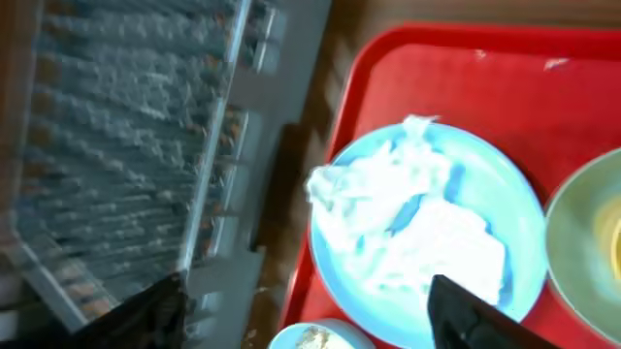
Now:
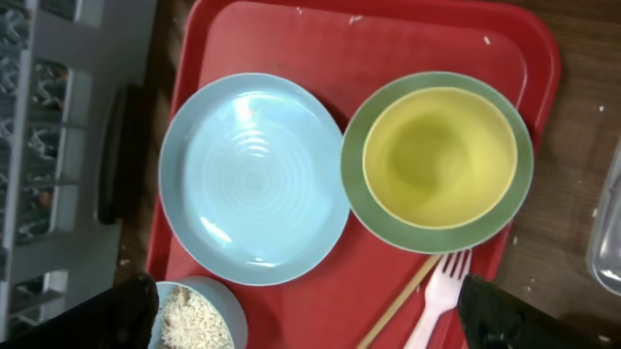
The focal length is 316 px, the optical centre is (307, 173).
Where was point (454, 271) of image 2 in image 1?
out of view
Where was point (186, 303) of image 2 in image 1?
[324, 345]
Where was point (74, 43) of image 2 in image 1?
[255, 89]
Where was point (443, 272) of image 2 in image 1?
out of view
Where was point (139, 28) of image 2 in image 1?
[302, 71]
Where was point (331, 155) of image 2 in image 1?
[513, 216]
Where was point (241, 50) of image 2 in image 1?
[406, 94]
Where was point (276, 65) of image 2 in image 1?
[446, 111]
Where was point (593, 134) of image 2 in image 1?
out of view
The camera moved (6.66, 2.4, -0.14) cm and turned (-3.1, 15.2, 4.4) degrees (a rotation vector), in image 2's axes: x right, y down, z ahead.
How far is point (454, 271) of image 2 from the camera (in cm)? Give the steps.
In image 1: out of view, so can't triangulate
Depth ≈ 24.3 cm
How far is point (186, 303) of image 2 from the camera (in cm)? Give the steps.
In image 1: (324, 345)
Lens distortion: small
Without the rotation = (324, 345) rotated by (3.1, -15.2, -4.4) degrees = (252, 327)
Shift in x = 252 − 186 = 66 px
Pixels from centre = 252 − 307 = -55 px
Depth = (focal length × move right − pixels from centre × move ahead) / shift = (316 × 6.66 − (-55) × (-0.14)) / 66 = (2104.56 − 7.7) / 66 = 2096.86 / 66 = 31.8 cm
